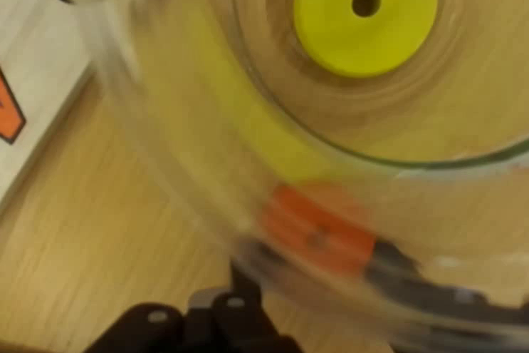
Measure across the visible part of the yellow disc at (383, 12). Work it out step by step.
Actual size ~ 3.7 cm
Opposite edges: (293, 12), (436, 12)
Apparent size = 436 - 293 = 143 px
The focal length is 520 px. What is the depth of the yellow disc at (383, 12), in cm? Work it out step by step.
Distance from the camera = focal length * actual size / apparent size = 520 * 3.7 / 143 = 13.5 cm
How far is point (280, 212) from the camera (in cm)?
16.3
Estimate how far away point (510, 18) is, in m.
0.14
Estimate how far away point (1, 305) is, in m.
0.18
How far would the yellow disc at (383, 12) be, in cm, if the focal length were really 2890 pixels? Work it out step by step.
Distance from the camera = focal length * actual size / apparent size = 2890 * 3.7 / 143 = 74.8 cm
